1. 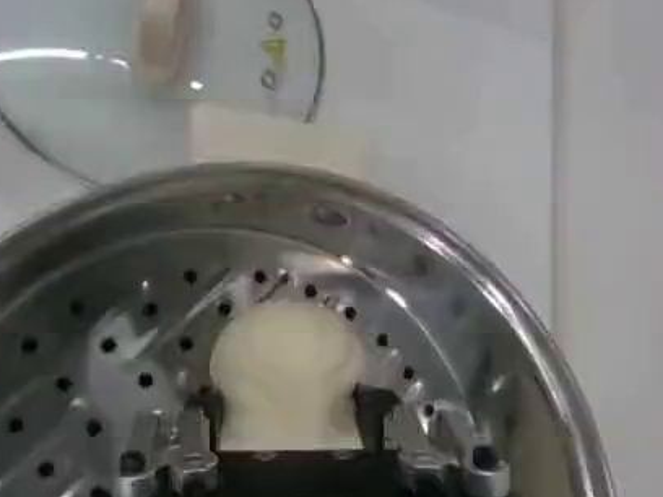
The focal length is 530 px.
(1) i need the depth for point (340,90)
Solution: It's about 481 millimeters away.
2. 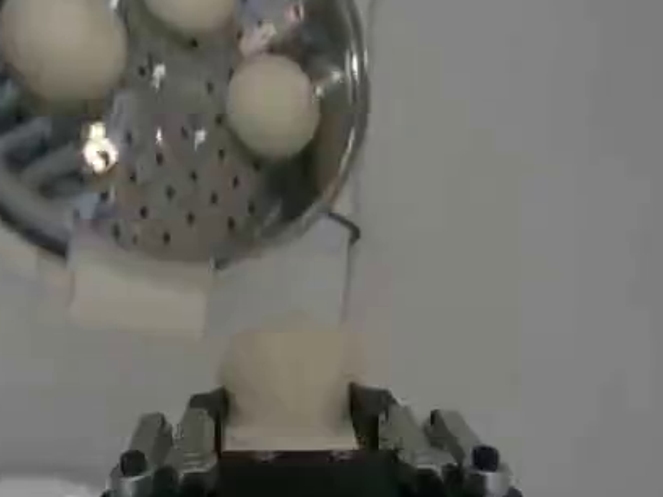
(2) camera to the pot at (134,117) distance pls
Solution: It's about 355 millimeters away.
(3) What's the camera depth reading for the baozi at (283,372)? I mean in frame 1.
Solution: 202 millimeters from the camera.
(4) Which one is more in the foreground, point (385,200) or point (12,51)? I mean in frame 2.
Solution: point (12,51)
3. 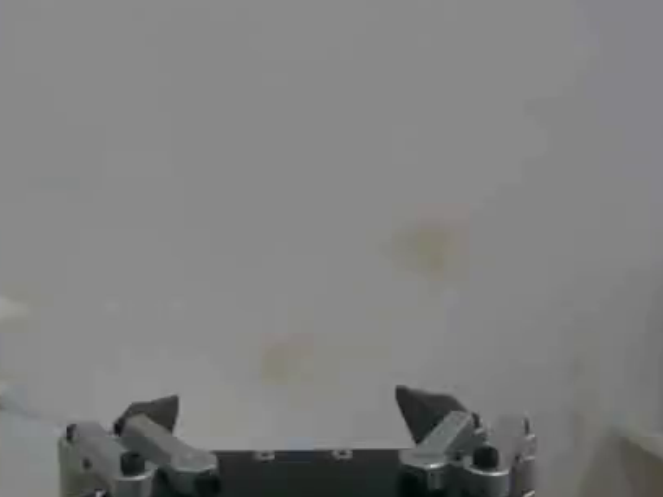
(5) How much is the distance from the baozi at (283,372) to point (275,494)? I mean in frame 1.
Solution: About 87 millimeters apart.
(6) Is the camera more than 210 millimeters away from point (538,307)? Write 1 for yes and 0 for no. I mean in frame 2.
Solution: 1
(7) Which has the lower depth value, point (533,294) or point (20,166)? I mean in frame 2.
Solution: Point (20,166) is in front.
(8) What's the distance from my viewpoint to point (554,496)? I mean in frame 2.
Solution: It's about 407 millimeters away.
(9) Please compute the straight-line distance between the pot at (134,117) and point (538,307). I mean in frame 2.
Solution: Estimated: 352 millimeters.
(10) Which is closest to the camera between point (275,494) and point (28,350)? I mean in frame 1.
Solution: The nearer one is point (275,494).
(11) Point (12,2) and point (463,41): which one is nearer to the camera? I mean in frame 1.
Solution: Point (12,2) sits closer.
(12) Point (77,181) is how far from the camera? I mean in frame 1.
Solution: Its depth is about 380 millimeters.
